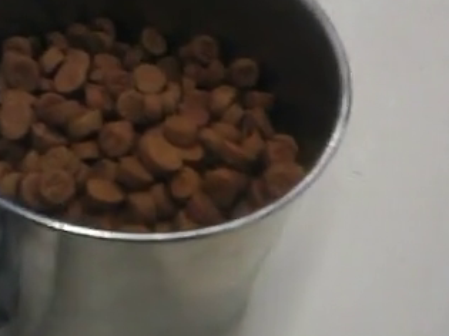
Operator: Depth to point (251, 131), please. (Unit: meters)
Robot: That's 0.154 meters.
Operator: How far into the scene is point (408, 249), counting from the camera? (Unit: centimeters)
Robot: I'd say 21.0 centimeters.
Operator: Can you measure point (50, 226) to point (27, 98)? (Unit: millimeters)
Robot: It comes to 47 millimeters.
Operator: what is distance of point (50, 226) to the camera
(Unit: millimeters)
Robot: It's about 110 millimeters away.
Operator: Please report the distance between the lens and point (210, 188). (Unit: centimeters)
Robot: The depth is 14.2 centimeters.
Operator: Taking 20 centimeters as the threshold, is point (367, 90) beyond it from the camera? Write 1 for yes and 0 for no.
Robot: 1
